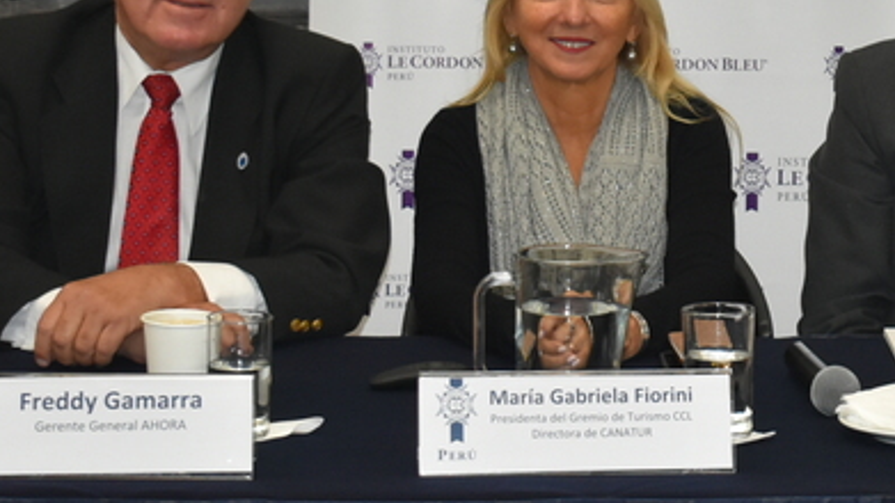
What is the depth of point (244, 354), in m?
3.574
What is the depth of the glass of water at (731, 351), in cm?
364.7
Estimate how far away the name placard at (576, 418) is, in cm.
348.3
